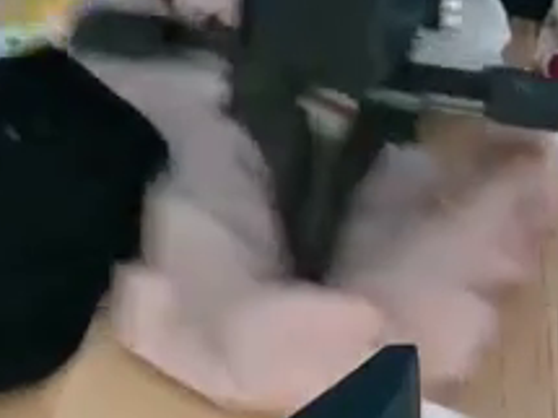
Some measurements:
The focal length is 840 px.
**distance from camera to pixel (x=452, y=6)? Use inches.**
Close to 15.9 in.

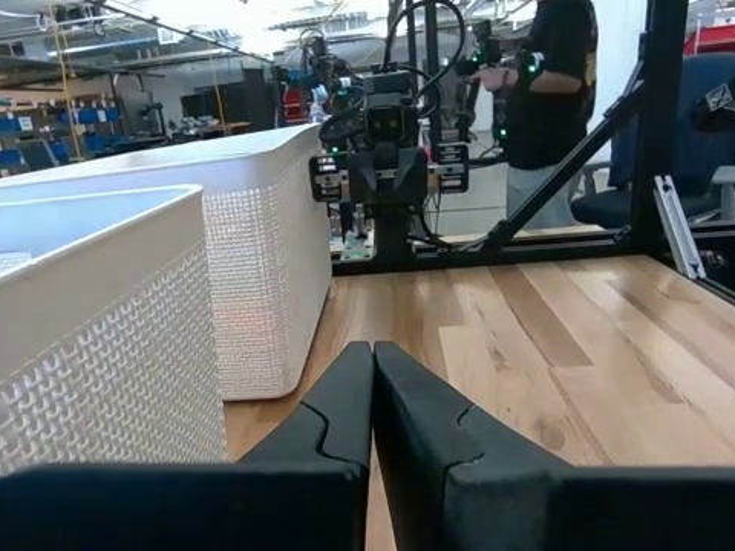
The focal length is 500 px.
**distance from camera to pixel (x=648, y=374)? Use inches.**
Close to 17.5 in.

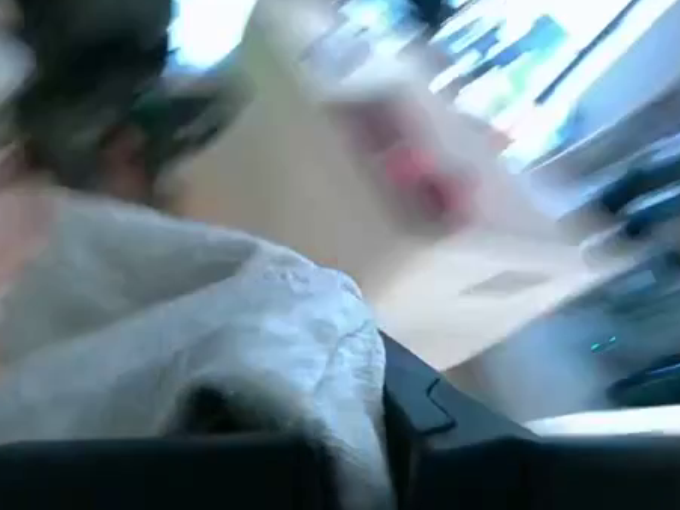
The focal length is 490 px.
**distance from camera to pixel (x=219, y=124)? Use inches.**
Close to 12.6 in.

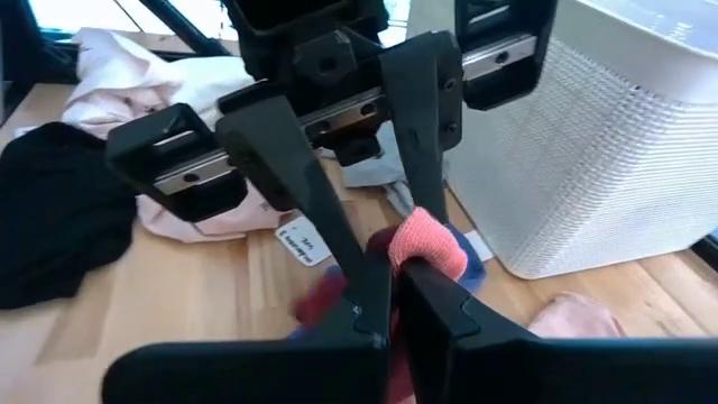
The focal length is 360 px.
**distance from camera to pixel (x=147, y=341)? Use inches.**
Close to 9.4 in.

